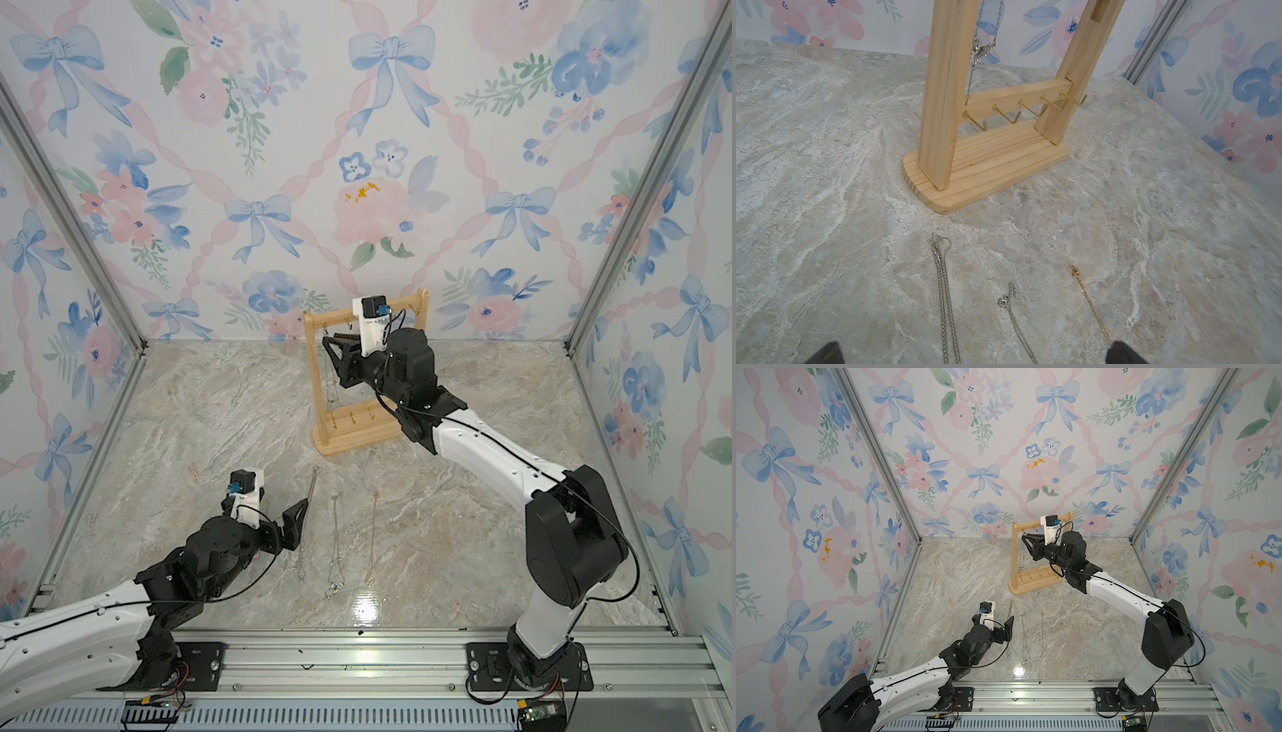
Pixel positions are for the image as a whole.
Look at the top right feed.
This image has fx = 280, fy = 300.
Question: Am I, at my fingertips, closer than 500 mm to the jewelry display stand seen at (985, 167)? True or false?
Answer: true

